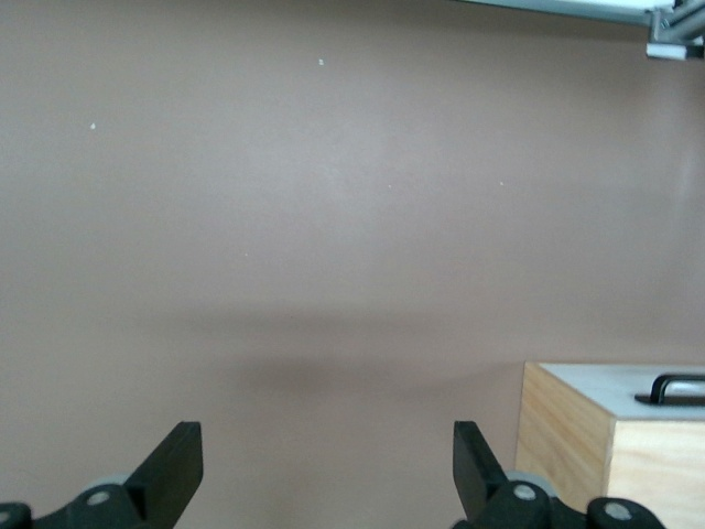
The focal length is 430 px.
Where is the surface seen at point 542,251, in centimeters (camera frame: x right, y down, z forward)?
(27.6, -2.6, 62.8)

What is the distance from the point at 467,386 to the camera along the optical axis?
0.65 meters

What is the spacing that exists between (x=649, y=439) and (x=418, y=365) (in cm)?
29.0

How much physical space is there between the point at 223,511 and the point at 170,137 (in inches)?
21.63

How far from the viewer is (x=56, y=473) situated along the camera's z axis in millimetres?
612

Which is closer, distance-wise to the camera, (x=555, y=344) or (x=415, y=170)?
(x=415, y=170)

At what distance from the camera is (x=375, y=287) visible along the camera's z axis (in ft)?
2.02

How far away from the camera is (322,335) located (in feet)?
2.03

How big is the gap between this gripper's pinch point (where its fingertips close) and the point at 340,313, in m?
0.45

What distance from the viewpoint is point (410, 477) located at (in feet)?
2.15

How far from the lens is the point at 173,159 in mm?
573

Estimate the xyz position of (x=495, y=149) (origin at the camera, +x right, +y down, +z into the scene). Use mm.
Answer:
(198, -171, 605)

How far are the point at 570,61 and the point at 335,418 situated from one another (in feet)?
2.02

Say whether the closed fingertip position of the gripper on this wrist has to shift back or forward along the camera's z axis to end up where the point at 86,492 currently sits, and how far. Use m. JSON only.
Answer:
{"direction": "back", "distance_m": 0.059}

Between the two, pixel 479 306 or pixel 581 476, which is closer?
pixel 581 476

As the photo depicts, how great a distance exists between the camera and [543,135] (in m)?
0.61

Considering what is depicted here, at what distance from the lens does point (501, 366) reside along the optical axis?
645 millimetres

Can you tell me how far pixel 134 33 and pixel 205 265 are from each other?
0.31m

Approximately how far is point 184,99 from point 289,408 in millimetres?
454

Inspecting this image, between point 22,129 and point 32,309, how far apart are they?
0.786 ft

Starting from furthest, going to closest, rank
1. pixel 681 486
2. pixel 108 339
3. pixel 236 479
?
pixel 236 479, pixel 108 339, pixel 681 486

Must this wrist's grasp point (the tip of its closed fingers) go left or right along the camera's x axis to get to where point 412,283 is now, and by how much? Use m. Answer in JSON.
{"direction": "right", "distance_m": 0.092}

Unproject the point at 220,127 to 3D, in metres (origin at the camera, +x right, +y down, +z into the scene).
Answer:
(-0.182, -0.191, 0.573)

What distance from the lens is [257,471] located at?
0.64m

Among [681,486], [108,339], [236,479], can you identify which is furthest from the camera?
[236,479]

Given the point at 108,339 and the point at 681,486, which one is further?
the point at 108,339

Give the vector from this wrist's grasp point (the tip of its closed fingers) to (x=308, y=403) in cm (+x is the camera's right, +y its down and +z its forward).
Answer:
(-5.9, 13.6, 46.4)
